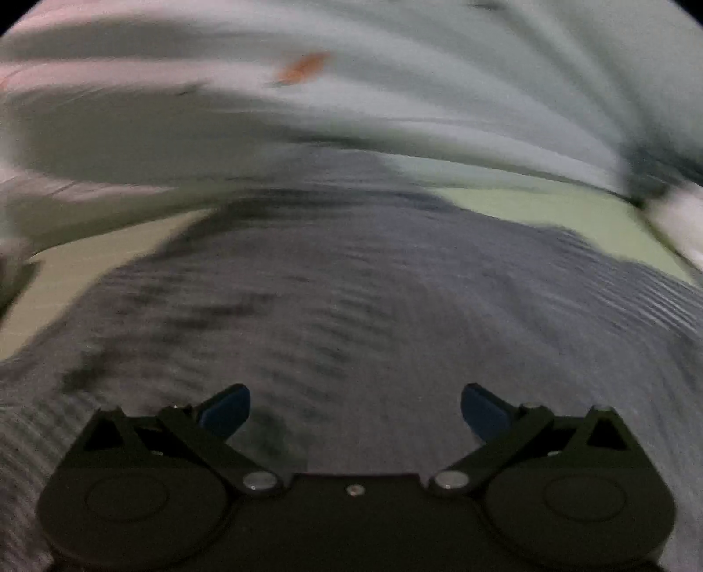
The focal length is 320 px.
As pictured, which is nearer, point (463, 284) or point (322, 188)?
point (463, 284)

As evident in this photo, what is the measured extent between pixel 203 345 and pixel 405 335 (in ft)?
0.433

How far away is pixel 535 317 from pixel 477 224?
0.129 meters

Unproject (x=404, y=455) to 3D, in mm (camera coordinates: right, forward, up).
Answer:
(26, 146, -74)

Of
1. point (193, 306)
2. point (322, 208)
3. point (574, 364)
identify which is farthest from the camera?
point (322, 208)

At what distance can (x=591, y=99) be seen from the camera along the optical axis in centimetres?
29.8

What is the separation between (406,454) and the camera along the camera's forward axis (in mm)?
146

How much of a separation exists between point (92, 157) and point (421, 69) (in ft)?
1.359

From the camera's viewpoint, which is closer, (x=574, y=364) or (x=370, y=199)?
(x=574, y=364)

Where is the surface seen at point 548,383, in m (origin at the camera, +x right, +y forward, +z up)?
(0.116, 0.163, -0.047)

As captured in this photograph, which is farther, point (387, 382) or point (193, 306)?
point (193, 306)

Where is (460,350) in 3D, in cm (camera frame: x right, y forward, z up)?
(6.6, 18.9, -2.8)

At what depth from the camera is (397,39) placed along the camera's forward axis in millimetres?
265

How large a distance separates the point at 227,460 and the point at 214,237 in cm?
28.0

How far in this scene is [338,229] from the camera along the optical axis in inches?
11.48

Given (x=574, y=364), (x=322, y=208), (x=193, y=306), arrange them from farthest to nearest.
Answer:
1. (x=322, y=208)
2. (x=193, y=306)
3. (x=574, y=364)

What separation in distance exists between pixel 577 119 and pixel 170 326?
0.543 meters

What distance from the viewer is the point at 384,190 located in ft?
1.069

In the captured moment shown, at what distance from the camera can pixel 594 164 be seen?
1.195 feet

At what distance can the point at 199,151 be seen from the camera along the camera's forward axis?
1.049ft

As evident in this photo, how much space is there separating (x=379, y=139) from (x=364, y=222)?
12.0cm

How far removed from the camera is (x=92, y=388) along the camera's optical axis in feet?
0.542

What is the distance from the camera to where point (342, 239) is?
0.280 m
